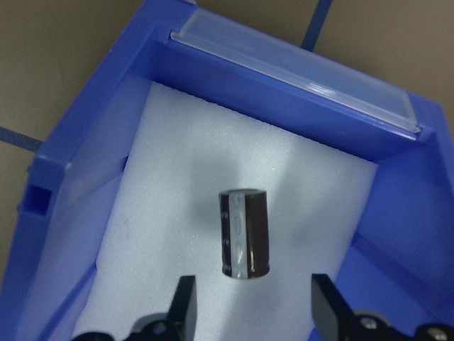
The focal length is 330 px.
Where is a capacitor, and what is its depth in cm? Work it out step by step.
Position in the image: (243, 206)
Endpoints: (221, 234), (267, 233)
Span in pixels = sqrt((267 - 221)^2 + (234 - 233)^2) = 46 px
True span: about 2.9 cm
Depth = focal length * true span / span in pixels = 330 * 2.9 / 46 = 20.8 cm
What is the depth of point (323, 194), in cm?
24.0
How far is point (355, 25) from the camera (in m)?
0.247
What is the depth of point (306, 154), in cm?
23.6
